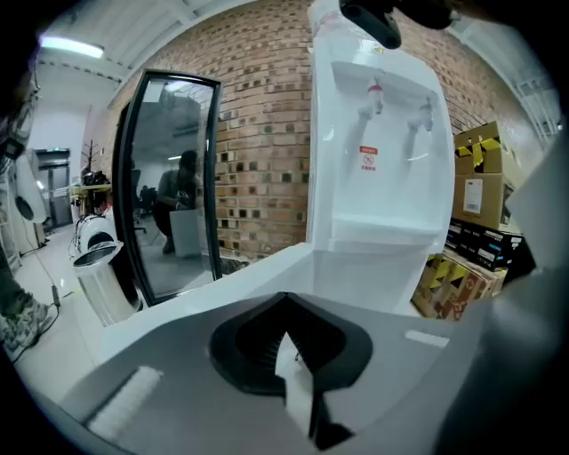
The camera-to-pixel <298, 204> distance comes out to 24 inches.
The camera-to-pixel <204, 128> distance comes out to 17 inches.
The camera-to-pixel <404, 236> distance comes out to 7 inches.
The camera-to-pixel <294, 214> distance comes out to 25 inches.
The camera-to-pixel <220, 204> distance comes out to 27 inches.
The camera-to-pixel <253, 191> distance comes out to 25 inches.
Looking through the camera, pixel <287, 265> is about 7 inches away.
